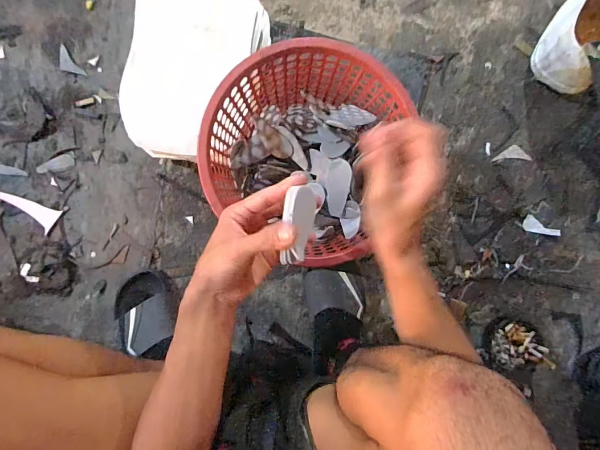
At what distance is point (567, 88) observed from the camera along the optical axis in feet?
2.060

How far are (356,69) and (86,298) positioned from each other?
63.9cm

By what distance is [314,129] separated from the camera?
1.644ft

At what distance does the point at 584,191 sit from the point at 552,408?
419 millimetres

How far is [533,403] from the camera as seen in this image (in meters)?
0.687

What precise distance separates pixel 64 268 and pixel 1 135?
288 millimetres

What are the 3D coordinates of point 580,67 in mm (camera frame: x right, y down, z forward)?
(455, -256, 576)

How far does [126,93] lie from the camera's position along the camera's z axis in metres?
0.557

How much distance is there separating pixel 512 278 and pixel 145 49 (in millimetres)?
750

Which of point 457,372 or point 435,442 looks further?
point 457,372

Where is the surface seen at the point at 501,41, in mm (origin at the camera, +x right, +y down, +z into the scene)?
(376, -343, 662)

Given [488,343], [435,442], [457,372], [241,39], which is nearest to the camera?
[435,442]

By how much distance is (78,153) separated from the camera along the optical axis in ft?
2.307

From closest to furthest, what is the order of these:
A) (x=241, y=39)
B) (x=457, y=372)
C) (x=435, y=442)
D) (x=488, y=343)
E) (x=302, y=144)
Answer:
1. (x=435, y=442)
2. (x=457, y=372)
3. (x=302, y=144)
4. (x=241, y=39)
5. (x=488, y=343)

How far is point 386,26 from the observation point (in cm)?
66.6

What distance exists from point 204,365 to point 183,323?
0.051m

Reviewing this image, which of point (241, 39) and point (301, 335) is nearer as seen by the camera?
point (241, 39)

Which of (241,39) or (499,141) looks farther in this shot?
(499,141)

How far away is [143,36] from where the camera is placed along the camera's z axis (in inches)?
21.63

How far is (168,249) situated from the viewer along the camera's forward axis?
2.146ft

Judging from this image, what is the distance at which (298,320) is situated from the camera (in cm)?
65.7

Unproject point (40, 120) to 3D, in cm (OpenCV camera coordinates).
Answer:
(-51.2, -20.6, 69.2)

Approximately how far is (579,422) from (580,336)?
0.518 ft
